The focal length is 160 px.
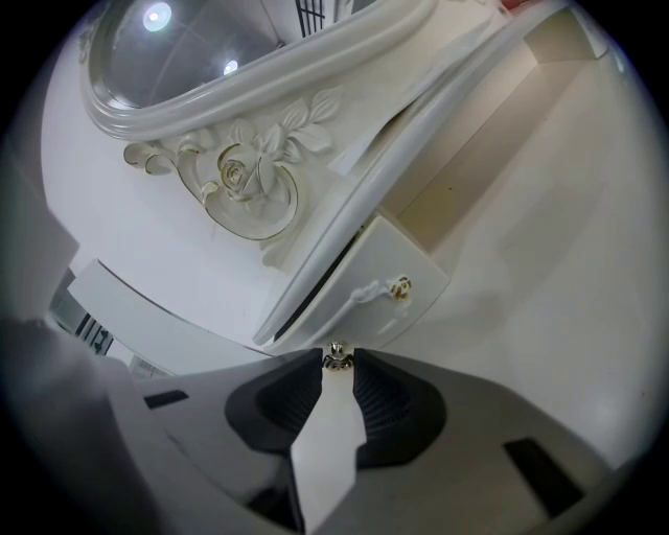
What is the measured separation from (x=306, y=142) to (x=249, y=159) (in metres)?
0.062

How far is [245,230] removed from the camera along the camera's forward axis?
18.9 cm

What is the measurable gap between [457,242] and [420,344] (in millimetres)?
82

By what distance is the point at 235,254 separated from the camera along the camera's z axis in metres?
0.310

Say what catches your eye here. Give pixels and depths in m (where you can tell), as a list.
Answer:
- oval mirror (178,52)
- drawer (381,266): 0.090 m
- small metal knob (335,356): 0.105 m

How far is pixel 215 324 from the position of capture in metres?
0.549

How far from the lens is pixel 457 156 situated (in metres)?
0.129

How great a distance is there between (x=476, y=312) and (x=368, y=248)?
0.256 ft

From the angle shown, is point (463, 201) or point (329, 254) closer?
point (329, 254)

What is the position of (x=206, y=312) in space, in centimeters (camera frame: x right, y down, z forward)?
(-50.0, 16.1, 49.2)

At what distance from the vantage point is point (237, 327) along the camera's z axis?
54.6cm

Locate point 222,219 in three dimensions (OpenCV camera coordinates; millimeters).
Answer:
(-152, -67, 176)

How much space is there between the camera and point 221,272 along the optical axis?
0.347 metres

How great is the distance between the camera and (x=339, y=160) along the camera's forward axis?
146 millimetres

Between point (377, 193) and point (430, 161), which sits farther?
point (430, 161)

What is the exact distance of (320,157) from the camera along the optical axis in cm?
14.6

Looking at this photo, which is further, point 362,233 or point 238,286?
point 238,286

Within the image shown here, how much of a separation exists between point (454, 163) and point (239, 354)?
0.958 meters
